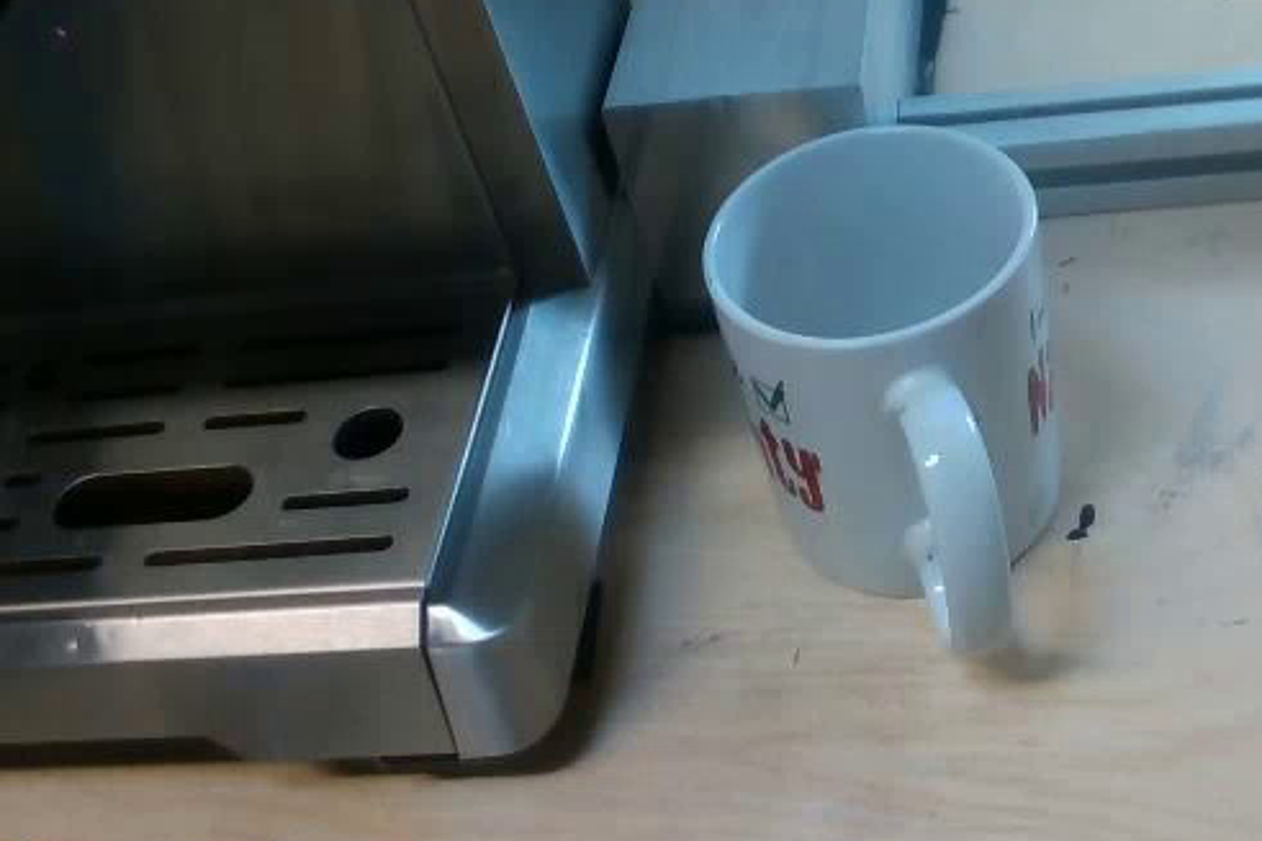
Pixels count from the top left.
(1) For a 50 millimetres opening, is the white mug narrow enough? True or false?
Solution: false
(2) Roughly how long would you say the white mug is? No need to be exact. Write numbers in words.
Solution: one hundred twenty-two millimetres
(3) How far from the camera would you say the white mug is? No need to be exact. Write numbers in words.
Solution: three hundred fifty millimetres
